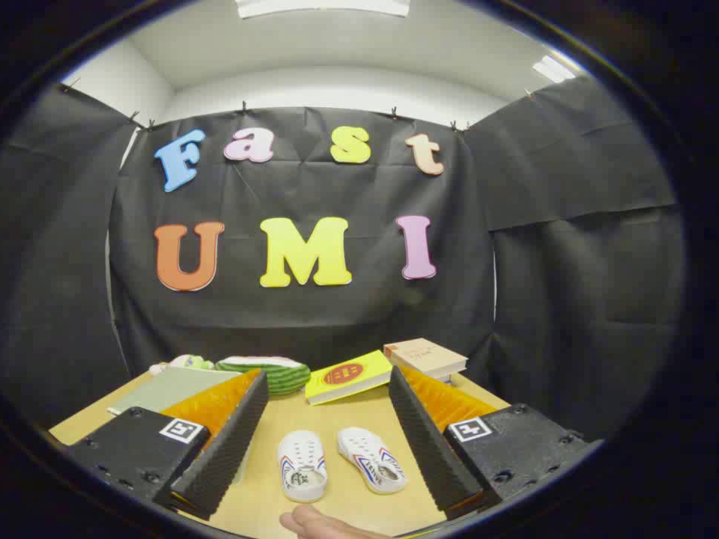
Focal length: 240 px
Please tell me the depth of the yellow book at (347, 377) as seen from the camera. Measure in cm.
65.1
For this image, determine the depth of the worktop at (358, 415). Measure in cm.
54.8
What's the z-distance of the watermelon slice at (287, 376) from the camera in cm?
61.1
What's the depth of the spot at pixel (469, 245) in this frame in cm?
106.8
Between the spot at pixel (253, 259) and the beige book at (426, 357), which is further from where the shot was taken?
spot at pixel (253, 259)
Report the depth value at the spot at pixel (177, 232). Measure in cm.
79.6
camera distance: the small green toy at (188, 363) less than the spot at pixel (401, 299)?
yes
